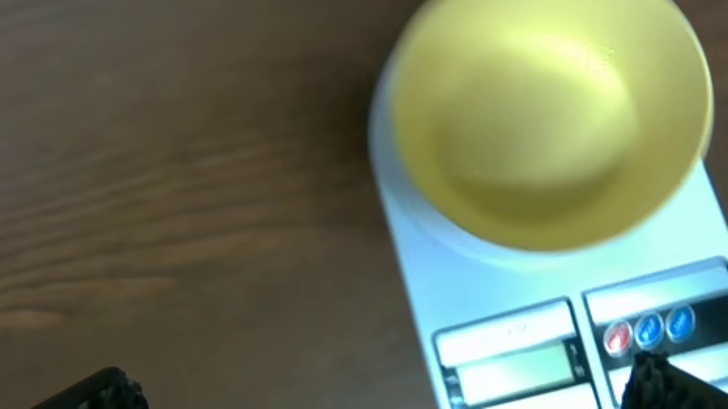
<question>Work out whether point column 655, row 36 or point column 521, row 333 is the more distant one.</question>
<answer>point column 521, row 333</answer>
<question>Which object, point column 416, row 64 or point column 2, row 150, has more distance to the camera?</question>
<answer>point column 2, row 150</answer>
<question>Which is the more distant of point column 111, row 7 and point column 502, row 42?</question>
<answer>point column 111, row 7</answer>
